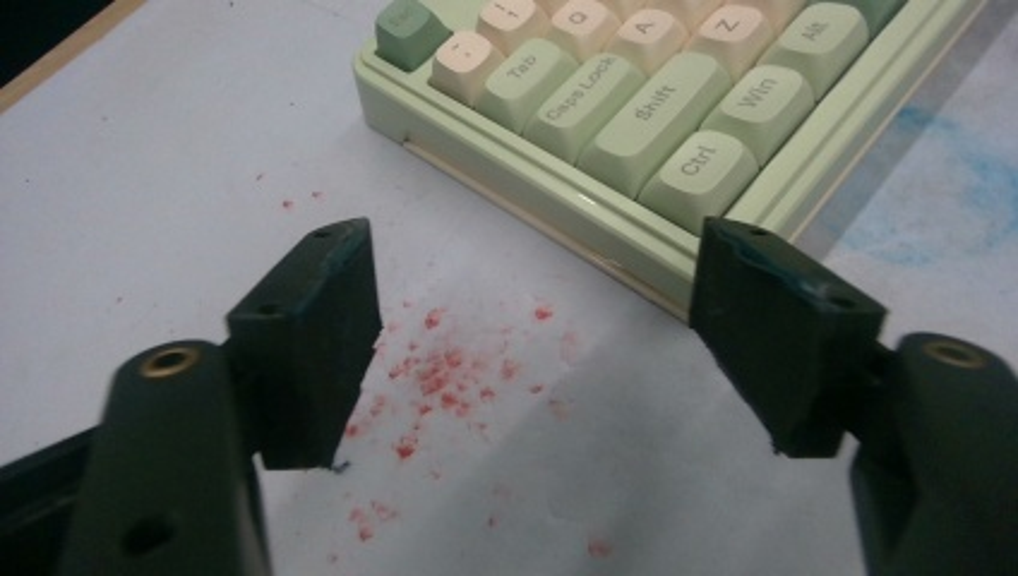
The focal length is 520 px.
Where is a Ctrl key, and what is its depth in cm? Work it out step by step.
Position in the image: (709, 171)
Edges: (668, 218), (736, 140)
Apparent size = √((736 − 668)² + (218 − 140)²) = 103 px
Real size ≈ 2.3 cm
Depth = focal length × real size / apparent size = 520 × 2.3 / 103 = 11.6 cm
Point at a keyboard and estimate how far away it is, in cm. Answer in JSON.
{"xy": [635, 116], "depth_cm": 12.6}
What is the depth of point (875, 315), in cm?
7.2
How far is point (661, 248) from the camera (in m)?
0.12
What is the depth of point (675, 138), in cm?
12.3
